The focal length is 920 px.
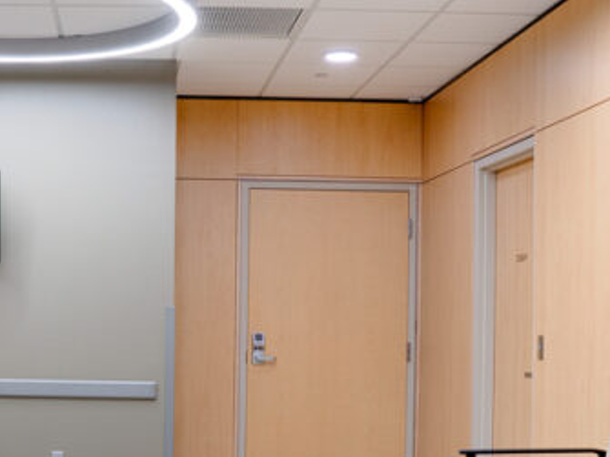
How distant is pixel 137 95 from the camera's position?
5279mm

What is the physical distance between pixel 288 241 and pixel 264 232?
6.6 inches

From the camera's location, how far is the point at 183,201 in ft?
20.0

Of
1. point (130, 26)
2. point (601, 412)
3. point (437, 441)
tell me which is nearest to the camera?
point (601, 412)

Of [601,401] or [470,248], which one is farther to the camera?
[470,248]

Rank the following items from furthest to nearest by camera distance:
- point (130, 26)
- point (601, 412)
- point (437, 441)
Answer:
point (437, 441), point (130, 26), point (601, 412)

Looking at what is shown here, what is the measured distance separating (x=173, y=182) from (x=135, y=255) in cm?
47

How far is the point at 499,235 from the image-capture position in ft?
17.7

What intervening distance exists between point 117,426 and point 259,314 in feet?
4.64

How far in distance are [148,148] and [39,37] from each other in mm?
861

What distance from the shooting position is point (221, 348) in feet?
19.9

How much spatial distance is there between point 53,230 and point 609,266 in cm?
284

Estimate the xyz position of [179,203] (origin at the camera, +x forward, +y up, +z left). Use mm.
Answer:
(6084, 171, 830)

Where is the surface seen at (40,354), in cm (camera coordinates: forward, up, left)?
(504, -71, 149)

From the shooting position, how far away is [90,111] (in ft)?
17.2

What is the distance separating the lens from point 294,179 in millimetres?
6255

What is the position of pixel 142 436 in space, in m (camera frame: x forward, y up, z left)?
(5.10, -1.18, 0.91)

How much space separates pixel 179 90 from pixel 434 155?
5.52ft

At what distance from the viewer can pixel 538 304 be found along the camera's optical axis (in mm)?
4638

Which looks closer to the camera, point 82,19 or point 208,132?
point 82,19

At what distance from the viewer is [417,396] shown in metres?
6.27

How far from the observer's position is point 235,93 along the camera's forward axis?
6.12 m

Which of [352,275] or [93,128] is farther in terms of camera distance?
[352,275]
